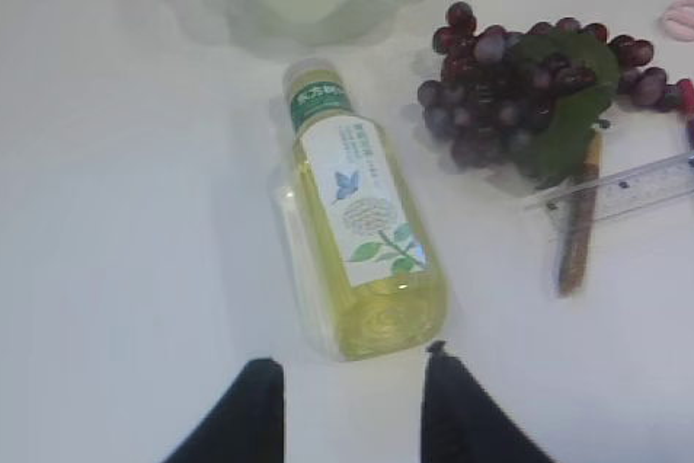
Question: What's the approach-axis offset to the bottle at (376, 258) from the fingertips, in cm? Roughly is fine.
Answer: approximately 23 cm

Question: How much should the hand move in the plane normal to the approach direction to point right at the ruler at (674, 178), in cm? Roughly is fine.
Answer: 21 cm right and 7 cm down

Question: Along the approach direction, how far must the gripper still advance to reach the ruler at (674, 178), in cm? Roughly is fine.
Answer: approximately 34 cm

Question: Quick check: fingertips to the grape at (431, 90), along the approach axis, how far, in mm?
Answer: approximately 374 mm

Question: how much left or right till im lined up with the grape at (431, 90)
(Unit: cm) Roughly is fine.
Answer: 6 cm right

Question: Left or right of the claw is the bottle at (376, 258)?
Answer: right

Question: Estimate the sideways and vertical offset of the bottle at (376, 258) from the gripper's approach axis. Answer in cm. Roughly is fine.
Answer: 1 cm right and 7 cm down

